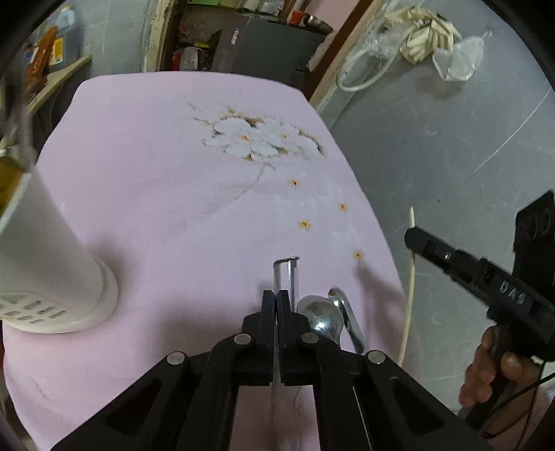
Query: Please estimate how far the pink cloth at pixel <156, 180> lies from pixel <158, 211>. Answer in inches.
Result: 1.5 in.
Query: Pixel <157, 145> — depth (inches)?
Result: 8.1 in.
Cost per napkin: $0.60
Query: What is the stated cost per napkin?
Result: The stated cost per napkin is $0.60.
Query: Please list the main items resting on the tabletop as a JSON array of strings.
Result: ["shiny pale container", "metal utensils"]
Query: Check if the shiny spoon at pixel <320, 318> is closer to camera than the point at pixel <285, 268>.
Result: Nope.
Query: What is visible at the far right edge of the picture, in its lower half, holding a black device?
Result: It is a person's hand.
Query: What's the depth of the pink cloth at pixel <156, 180> in this frame (inches)?
Result: 7.3 in.
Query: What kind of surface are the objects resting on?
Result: A pale pink surface with a floral pattern
